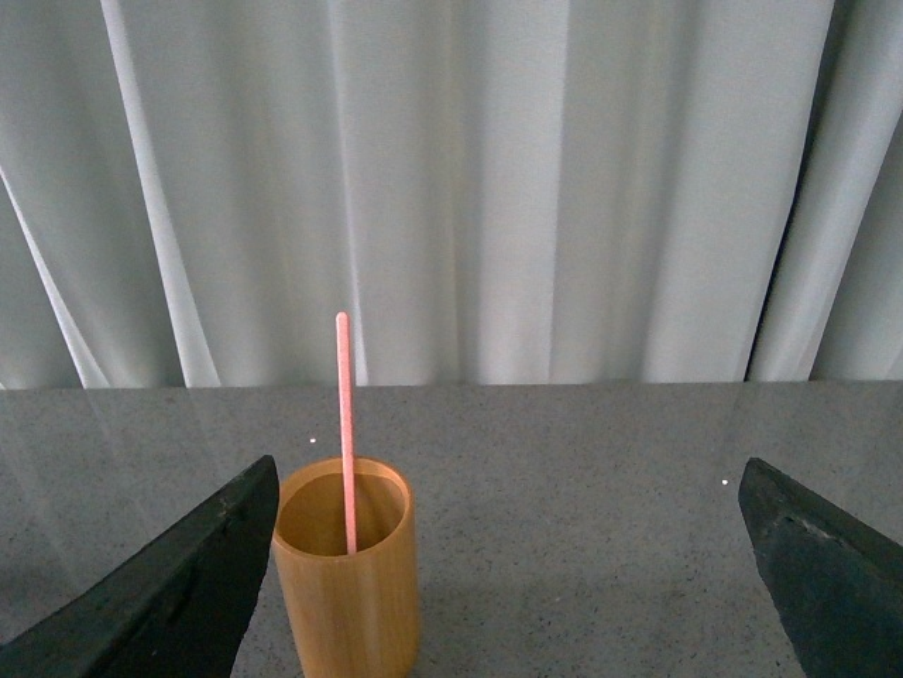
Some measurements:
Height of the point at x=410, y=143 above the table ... 26.5cm
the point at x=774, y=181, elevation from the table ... 22.6cm
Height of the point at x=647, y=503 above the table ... 0.0cm
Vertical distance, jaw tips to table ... 29.1cm
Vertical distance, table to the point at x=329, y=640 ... 6.8cm
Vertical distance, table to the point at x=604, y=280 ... 12.4cm
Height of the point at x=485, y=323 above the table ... 7.2cm
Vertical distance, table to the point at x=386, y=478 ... 12.6cm
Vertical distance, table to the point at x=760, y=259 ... 14.7cm
